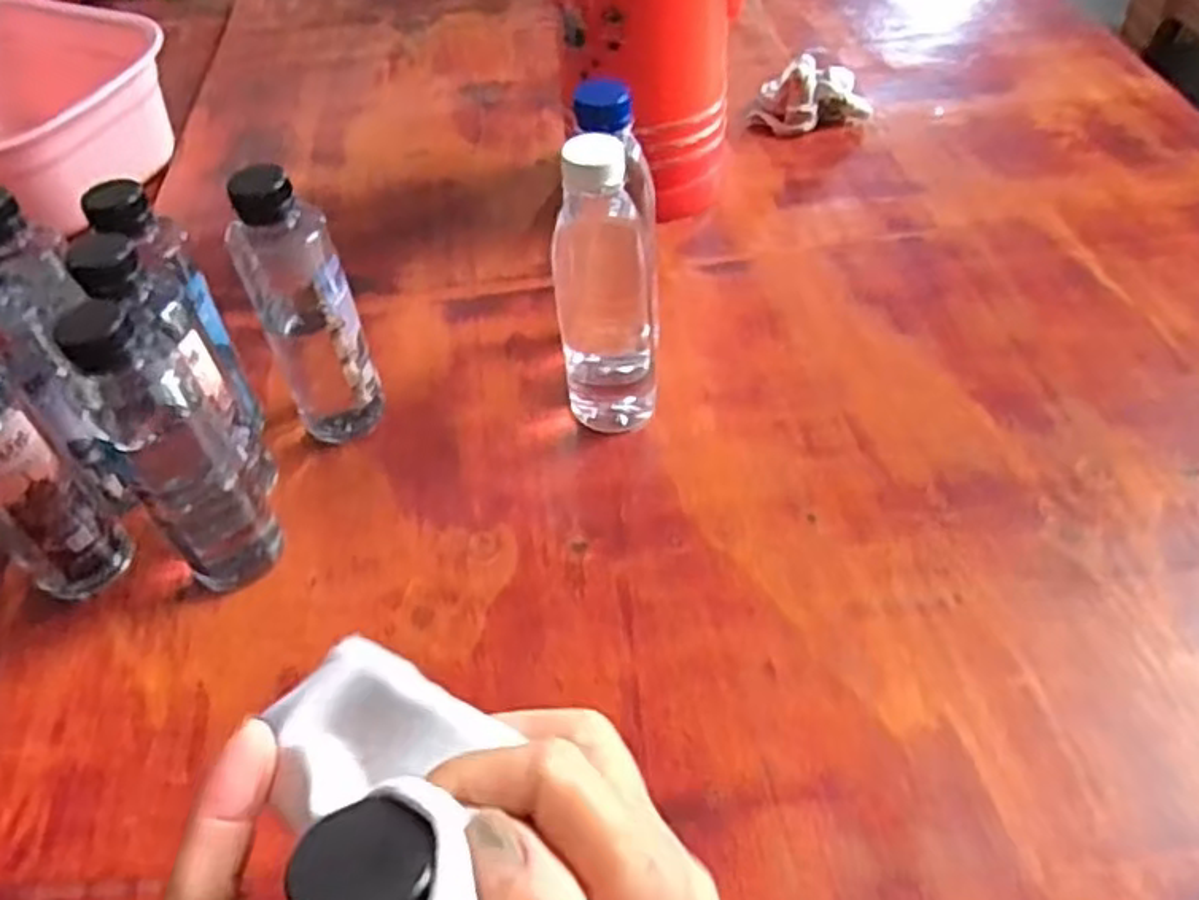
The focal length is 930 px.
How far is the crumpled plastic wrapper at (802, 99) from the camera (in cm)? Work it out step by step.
Opposite edges: (749, 125), (866, 98)
Real size ≈ 10.5 cm
Size in the image = √((866 - 749)² + (125 - 98)²) = 120 px
Depth = focal length · real size / size in the image = 930 · 10.5 / 120 = 81.4 cm
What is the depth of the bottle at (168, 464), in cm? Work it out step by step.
Opposite edges: (80, 303), (254, 582)
Real size ≈ 17.0 cm
Size in the image = √((254 - 80)² + (582 - 303)²) = 329 px
Depth = focal length · real size / size in the image = 930 · 17.0 / 329 = 48.1 cm
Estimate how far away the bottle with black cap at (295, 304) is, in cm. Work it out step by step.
Opposite edges: (251, 164), (351, 438)
Real size ≈ 17.2 cm
Size in the image = √((351 - 251)² + (438 - 164)²) = 292 px
Depth = focal length · real size / size in the image = 930 · 17.2 / 292 = 54.8 cm
